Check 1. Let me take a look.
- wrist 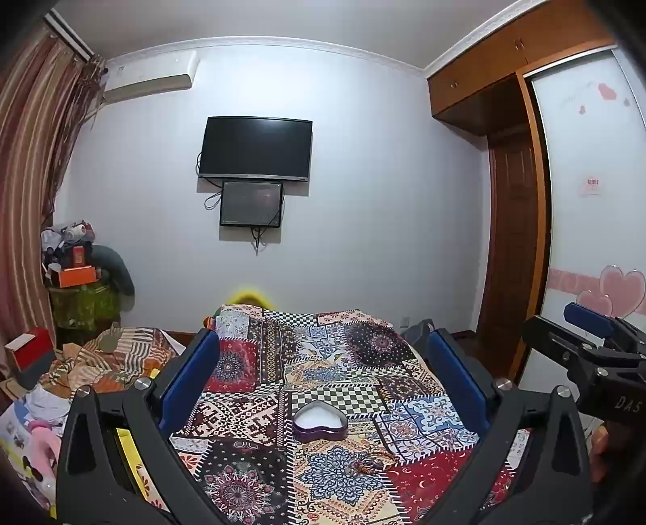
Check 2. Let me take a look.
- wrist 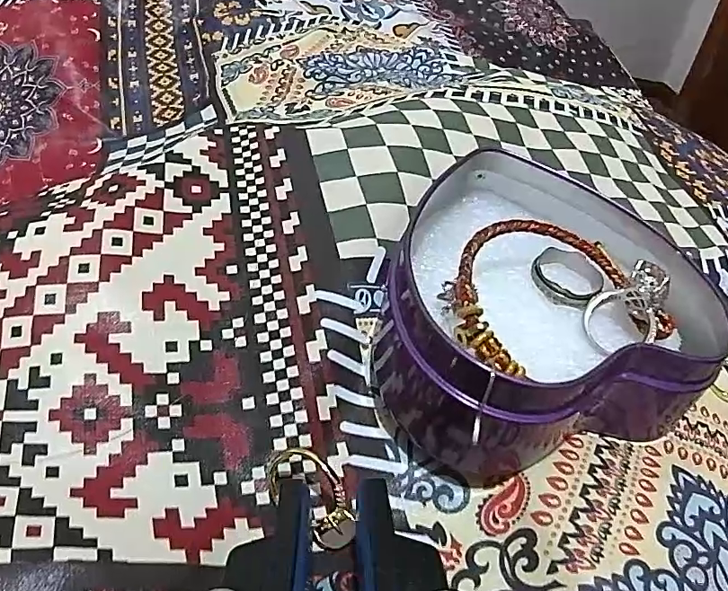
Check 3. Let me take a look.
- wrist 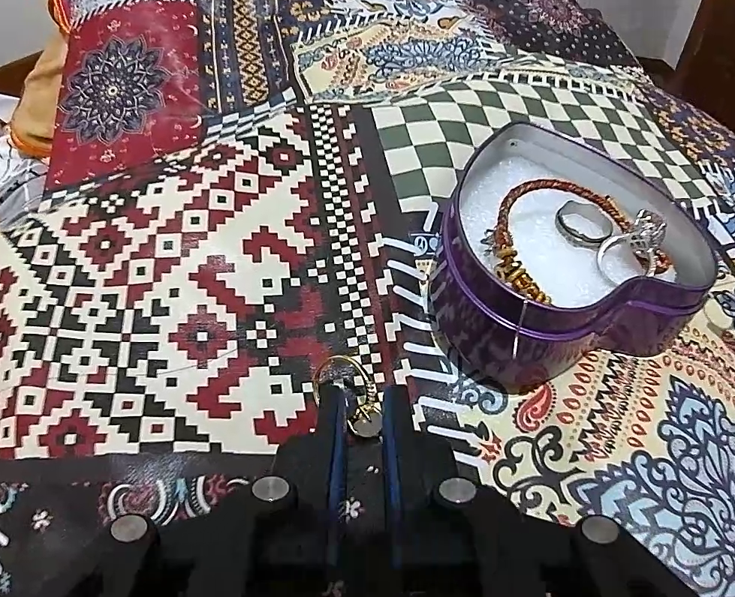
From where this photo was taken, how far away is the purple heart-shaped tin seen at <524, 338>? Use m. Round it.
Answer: 0.1 meters
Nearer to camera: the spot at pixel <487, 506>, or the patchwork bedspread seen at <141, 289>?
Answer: the spot at pixel <487, 506>
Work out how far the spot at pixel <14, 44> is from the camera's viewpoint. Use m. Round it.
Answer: 0.9 meters
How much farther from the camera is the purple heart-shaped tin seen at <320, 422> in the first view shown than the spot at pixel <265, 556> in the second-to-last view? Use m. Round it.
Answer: 0.3 meters
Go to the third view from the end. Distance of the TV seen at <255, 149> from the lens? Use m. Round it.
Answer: 1.5 meters
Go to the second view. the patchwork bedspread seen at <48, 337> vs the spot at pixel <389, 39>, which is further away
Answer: the spot at pixel <389, 39>
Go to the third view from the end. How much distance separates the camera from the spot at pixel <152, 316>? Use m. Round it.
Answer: 1.5 meters
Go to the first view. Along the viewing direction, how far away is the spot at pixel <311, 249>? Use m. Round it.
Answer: 1.7 meters
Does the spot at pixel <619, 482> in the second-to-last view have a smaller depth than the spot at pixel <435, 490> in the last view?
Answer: no
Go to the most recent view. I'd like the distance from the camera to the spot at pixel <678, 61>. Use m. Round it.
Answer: 1.6 meters
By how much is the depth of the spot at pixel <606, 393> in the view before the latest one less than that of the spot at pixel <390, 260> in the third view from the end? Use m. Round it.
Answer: 1.7 meters
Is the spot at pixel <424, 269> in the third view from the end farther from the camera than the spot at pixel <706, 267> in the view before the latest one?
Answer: yes
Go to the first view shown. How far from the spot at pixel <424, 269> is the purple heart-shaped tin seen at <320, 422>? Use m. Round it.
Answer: 1.7 meters
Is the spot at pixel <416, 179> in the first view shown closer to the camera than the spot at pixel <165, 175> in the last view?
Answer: no
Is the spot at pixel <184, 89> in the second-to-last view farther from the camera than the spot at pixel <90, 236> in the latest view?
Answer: yes
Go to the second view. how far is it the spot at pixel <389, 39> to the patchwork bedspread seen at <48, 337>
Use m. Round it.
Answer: 0.4 meters
